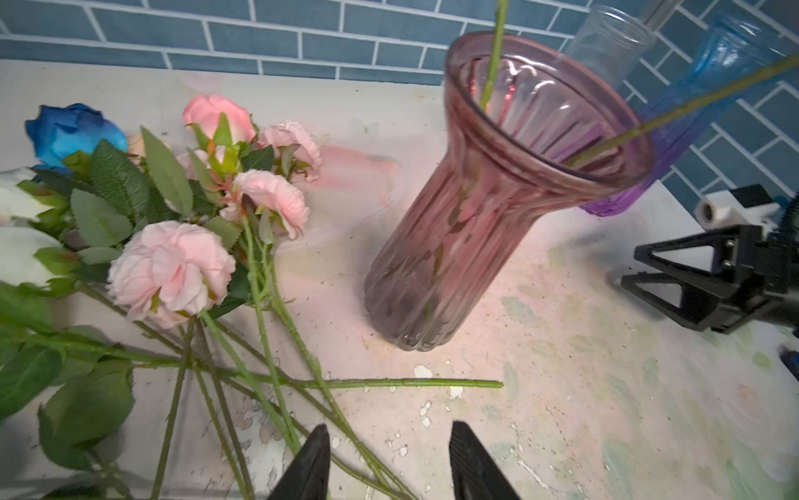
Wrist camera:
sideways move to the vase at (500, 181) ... 2.1 in right
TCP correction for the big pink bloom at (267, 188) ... 4.2 in left and 1.4 in up
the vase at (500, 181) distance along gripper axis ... 2.9 in
